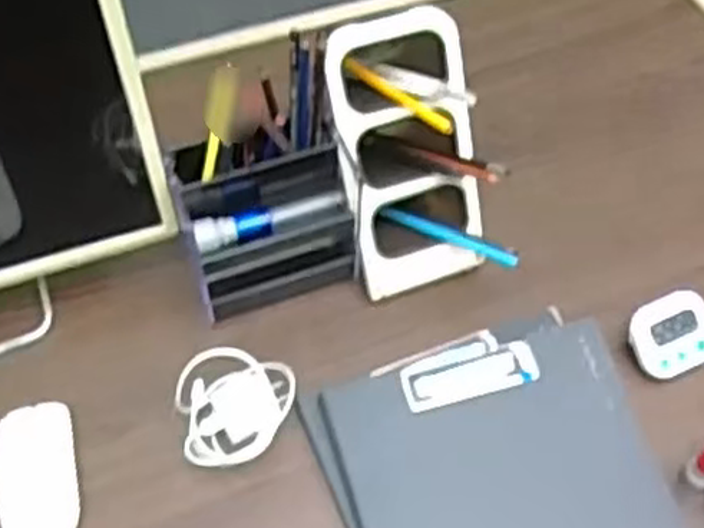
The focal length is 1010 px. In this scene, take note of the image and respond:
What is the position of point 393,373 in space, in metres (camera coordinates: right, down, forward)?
(0.033, 0.088, 0.809)

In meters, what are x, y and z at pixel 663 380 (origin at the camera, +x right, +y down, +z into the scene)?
(0.255, 0.096, 0.821)

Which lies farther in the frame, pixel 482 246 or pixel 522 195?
pixel 522 195

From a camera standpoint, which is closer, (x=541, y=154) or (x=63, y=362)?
(x=63, y=362)

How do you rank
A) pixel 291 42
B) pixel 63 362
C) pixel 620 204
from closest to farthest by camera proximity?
pixel 291 42 < pixel 63 362 < pixel 620 204

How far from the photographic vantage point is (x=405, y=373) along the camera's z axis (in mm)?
810

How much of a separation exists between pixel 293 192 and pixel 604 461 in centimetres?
31.8

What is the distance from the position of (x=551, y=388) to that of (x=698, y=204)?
250 millimetres

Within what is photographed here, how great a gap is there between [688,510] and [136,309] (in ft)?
1.551

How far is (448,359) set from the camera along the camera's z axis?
0.824 meters

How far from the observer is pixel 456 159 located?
797 mm

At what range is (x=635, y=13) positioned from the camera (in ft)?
3.459

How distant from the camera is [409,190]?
81.3 centimetres

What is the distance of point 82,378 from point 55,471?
80 mm

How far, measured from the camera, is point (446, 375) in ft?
2.662

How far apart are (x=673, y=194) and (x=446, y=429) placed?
0.327m

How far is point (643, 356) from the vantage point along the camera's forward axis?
821 millimetres

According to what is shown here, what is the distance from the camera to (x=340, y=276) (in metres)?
0.891

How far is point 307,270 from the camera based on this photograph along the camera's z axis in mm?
890

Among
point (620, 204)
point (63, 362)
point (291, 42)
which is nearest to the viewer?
point (291, 42)

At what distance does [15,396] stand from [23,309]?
83 millimetres

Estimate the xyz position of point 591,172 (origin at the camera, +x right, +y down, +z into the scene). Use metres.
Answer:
(0.226, -0.086, 0.949)

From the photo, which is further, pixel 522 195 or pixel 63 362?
pixel 522 195
